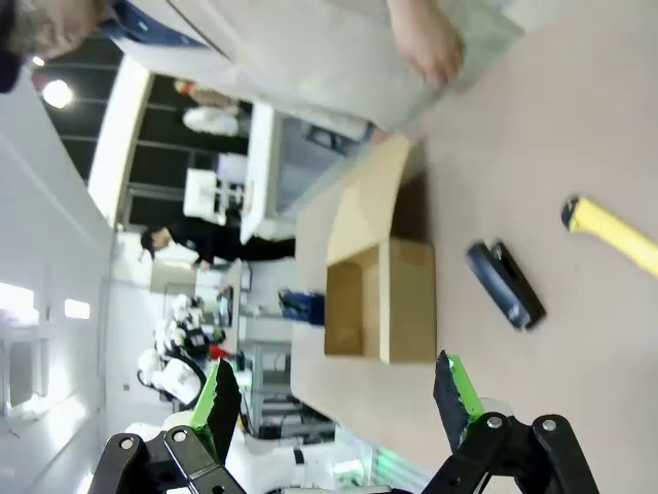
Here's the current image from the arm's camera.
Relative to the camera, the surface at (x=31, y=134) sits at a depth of 2.1 m.
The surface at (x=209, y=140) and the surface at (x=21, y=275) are 4.6 m apart.
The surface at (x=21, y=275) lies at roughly 2.2 m from the camera.
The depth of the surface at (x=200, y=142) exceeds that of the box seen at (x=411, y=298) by 5.6 m.
